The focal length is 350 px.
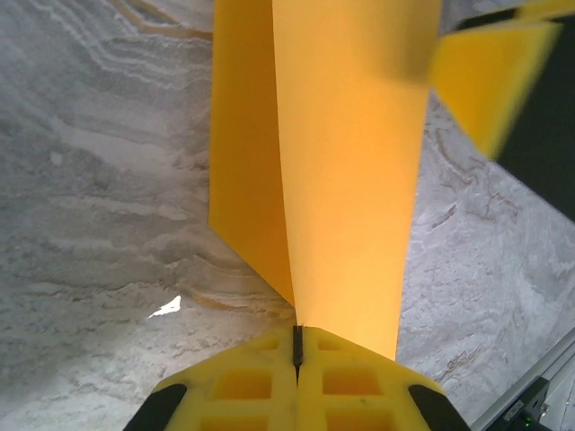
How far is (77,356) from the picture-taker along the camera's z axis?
3.54 inches

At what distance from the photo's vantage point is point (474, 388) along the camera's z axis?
0.287 meters

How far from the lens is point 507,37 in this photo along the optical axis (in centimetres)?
8.9

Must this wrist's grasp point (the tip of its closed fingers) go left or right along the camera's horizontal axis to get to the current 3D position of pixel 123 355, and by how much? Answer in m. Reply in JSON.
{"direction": "left", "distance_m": 0.048}

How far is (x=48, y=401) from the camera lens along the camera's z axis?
88mm

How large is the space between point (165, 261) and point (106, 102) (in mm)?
44

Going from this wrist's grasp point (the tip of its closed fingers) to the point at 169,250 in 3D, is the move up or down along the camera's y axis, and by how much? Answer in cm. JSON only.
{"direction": "up", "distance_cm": 2.5}

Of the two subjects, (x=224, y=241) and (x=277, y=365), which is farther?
(x=224, y=241)

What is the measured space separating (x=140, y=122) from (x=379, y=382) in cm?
7.9

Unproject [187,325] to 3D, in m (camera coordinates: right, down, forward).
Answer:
(-0.032, 0.034, 0.108)

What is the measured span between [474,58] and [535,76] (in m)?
0.019

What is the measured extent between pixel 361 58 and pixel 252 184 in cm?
5.9

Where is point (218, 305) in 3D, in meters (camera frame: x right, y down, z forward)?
(-0.024, 0.029, 0.114)

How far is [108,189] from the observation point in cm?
8.6

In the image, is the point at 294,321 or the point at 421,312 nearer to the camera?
the point at 294,321

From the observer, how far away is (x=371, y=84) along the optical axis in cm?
12.2

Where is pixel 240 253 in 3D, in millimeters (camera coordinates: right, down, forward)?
(-16, 12, 110)

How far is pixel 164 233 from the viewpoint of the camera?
9.7 cm

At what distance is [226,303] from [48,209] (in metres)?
0.058

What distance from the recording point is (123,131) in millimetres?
85

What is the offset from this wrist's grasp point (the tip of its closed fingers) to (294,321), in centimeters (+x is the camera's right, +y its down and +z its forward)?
(0.0, 0.6, 4.4)

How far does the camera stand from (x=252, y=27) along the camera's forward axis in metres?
0.093

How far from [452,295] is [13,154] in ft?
0.742

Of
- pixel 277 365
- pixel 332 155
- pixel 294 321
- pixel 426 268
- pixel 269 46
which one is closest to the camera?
pixel 277 365

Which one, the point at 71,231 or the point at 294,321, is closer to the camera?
the point at 71,231

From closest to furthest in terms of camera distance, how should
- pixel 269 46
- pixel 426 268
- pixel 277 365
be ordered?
pixel 277 365, pixel 269 46, pixel 426 268

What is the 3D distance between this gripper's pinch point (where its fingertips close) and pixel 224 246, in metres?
0.038
